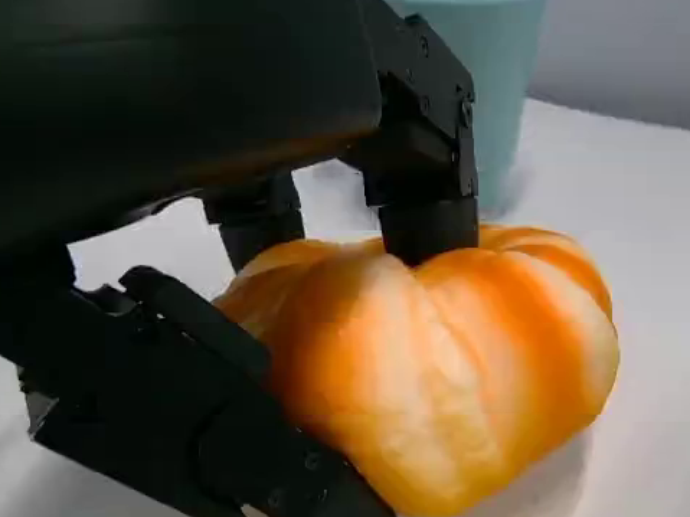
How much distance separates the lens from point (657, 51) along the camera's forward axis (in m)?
0.32

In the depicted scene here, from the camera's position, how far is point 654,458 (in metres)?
0.14

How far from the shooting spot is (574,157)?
0.28 meters

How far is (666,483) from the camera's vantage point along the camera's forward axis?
0.14 m

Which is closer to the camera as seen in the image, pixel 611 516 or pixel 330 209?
pixel 611 516

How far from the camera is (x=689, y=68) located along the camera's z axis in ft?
1.03

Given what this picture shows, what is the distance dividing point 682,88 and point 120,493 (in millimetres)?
349

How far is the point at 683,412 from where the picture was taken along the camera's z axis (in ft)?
0.51

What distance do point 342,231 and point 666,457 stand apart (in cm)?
15.0

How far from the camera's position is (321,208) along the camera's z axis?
263 mm

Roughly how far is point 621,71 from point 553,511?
0.29 m

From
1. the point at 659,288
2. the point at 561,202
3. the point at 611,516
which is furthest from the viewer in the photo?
the point at 561,202

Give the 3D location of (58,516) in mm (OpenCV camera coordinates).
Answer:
(-73, 66, 147)

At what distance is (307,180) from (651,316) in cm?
16.9

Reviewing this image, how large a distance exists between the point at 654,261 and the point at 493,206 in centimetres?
6.7

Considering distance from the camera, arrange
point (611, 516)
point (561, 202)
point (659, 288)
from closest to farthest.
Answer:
point (611, 516) → point (659, 288) → point (561, 202)

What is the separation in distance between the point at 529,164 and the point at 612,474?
0.17m

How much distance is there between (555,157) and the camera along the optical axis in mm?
285

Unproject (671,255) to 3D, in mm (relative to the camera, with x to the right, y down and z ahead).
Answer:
(129, -1, 214)

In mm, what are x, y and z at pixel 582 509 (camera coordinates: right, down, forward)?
(59, 63, 135)

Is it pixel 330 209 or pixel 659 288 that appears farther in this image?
pixel 330 209

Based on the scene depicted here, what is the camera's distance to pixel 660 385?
164 millimetres

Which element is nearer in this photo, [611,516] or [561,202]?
[611,516]
